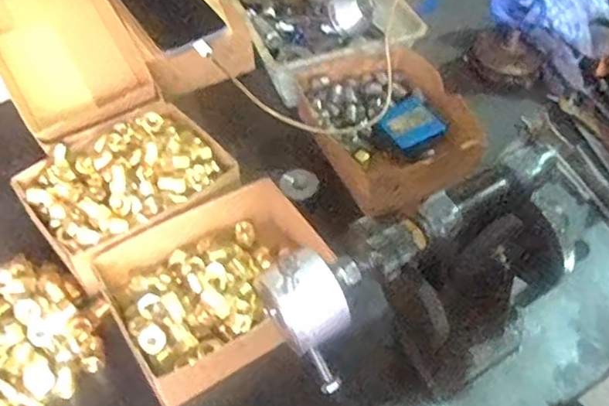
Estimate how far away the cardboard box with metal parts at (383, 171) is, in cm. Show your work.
Edges: (322, 62), (414, 210)
Actual size ≈ 16.8 cm
Apparent size = √((414 − 322)² + (210 − 62)²) = 174 px
Focal length ≈ 620 px
Distance = focal length × actual size ÷ apparent size = 620 × 16.8 ÷ 174 = 59.9 cm
